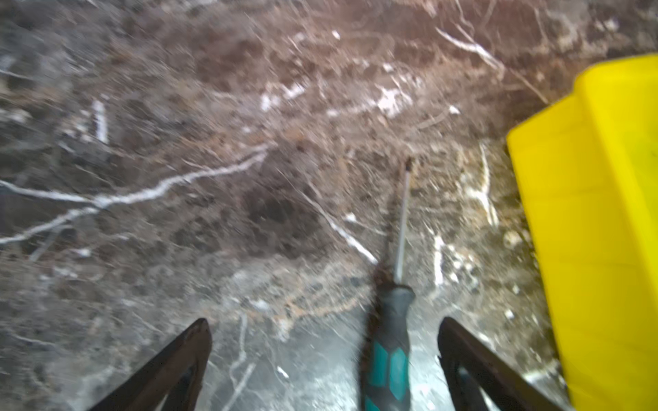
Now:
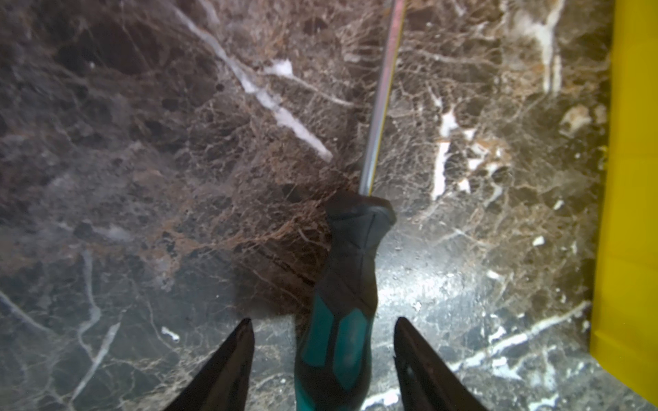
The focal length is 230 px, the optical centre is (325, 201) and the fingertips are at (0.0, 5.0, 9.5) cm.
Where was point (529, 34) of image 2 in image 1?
[474, 196]
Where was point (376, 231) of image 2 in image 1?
[406, 304]
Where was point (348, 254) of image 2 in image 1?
[391, 318]
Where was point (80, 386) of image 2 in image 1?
[224, 410]
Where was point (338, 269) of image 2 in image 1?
[386, 326]
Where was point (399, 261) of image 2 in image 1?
[421, 326]
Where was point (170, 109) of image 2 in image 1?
[296, 238]
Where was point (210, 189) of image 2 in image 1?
[312, 279]
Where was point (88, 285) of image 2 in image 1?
[242, 336]
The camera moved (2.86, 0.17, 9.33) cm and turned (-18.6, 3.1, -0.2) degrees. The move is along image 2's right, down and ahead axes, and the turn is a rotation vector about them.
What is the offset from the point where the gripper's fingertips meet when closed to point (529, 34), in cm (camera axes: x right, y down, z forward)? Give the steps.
Same point in image 1: (474, 196)
Lens distortion: small, but non-square pixels can throw off triangulation
Estimated depth ≈ 10.2 cm
Right of the camera ≈ 9.1 cm
Down from the camera ≈ -7.0 cm
Offset = (right, down, depth) - fingertips = (9.1, -7.0, 10.2) - (0.0, 5.0, 9.5) = (9.1, -12.0, 0.7) cm
Between the fingers? no
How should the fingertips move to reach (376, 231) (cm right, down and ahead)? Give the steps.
Same point in image 1: (406, 304)
Lens distortion: small
Corrected for the turn = (406, 304) rotated by (18.6, -3.1, 0.2) degrees = (386, 223)
Parallax in x = 386 - 376 = 10 px
Pixels from centre = 386 - 325 = 61 px
Depth = (focal length · move right - pixels from centre · move ahead) / parallax = (230 · 2.86 - 61 · 9.33) / 10 = (657.8 - 569.13) / 10 = 88.67 / 10 = 8.9 cm
Right of the camera = (x - centre x) · depth / focal length = (376 - 325) · 8.9 / 230 = 2.0 cm
Down from the camera = (y - centre y) · depth / focal length = (231 - 201) · 8.9 / 230 = 1.2 cm
Offset = (right, down, depth) - fingertips = (2.0, 1.2, 8.9) - (0.0, 5.0, 9.5) = (2.0, -3.8, -0.6) cm
Between the fingers? no
